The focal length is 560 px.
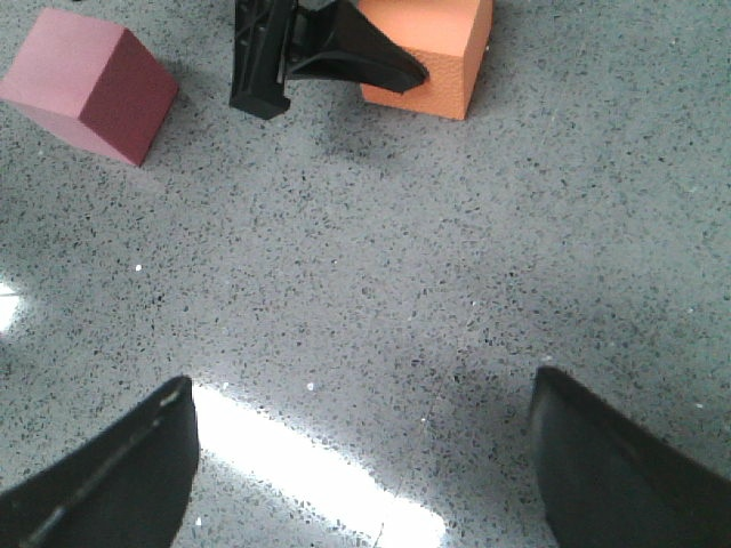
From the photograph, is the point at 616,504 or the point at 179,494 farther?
the point at 179,494

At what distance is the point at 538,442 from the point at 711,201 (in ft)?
0.767

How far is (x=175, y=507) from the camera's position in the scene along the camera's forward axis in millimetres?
103

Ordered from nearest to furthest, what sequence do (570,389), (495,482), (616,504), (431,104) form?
(616,504)
(570,389)
(495,482)
(431,104)

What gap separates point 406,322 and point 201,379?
11.6 centimetres

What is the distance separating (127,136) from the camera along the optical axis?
13.14 inches

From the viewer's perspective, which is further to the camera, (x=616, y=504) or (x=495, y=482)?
(x=495, y=482)

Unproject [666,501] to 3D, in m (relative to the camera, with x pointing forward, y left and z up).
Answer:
(0.070, -0.038, -0.030)

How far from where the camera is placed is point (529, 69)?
12.77 inches

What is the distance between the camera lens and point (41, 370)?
0.326 m

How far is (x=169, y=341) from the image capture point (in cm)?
31.7

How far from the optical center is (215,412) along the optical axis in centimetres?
30.1

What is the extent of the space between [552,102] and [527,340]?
0.135m

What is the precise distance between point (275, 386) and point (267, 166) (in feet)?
0.425

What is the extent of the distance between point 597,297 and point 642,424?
0.203ft

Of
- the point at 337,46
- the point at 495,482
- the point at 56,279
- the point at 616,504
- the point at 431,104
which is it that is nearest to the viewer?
the point at 616,504

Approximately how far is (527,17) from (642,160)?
0.359ft

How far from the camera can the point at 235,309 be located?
0.315 metres

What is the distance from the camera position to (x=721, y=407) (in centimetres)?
25.9

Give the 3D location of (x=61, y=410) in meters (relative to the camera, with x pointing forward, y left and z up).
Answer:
(0.317, 0.168, -0.084)

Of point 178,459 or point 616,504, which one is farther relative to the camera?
point 178,459

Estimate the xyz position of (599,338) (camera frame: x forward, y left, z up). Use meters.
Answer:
(0.277, -0.116, -0.038)

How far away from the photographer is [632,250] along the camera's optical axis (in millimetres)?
286
